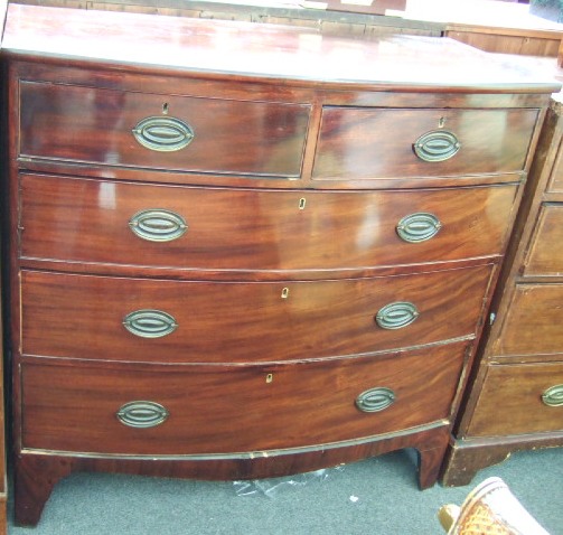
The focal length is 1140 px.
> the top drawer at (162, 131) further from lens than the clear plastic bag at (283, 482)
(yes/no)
No.
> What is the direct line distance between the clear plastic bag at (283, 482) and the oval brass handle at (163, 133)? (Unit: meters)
0.94 meters.
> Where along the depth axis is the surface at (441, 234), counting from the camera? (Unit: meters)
2.24 meters.
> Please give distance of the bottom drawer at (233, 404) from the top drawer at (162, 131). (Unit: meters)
0.60 meters.
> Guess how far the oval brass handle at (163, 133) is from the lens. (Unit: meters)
1.98 meters.
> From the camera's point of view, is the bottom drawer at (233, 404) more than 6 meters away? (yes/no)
No.
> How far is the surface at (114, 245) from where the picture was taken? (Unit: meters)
2.07 meters.
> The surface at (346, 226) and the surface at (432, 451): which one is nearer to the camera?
The surface at (346, 226).
